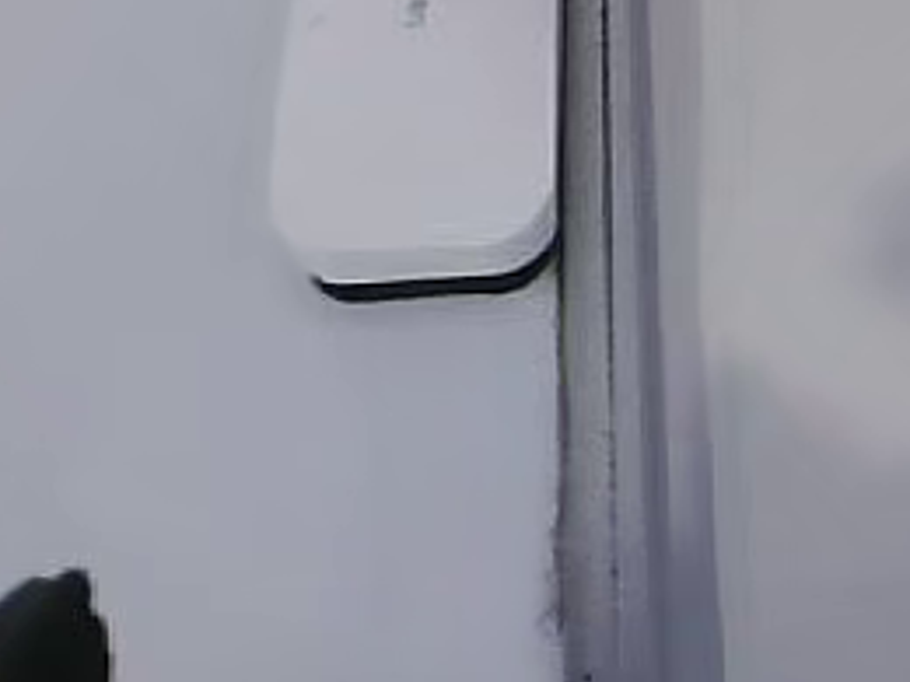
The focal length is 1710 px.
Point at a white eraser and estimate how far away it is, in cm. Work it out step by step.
Pixel: (418, 120)
Edge pixels: (285, 62), (558, 62)
Apparent size = 558 - 285 = 273 px
Actual size ≈ 6.0 cm
Distance from the camera = focal length × actual size / apparent size = 1710 × 6.0 / 273 = 37.6 cm
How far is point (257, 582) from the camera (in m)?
0.330
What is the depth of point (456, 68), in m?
0.366
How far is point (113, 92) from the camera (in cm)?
41.6
